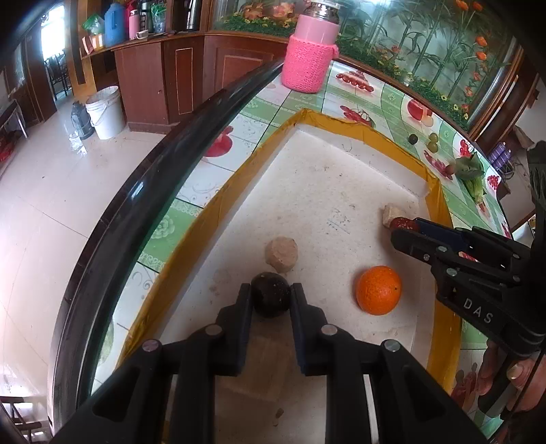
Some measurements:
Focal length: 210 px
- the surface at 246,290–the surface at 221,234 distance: 5 cm
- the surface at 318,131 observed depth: 21 cm
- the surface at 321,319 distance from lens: 9 cm
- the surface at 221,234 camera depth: 14 cm
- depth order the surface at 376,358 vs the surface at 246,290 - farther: the surface at 246,290
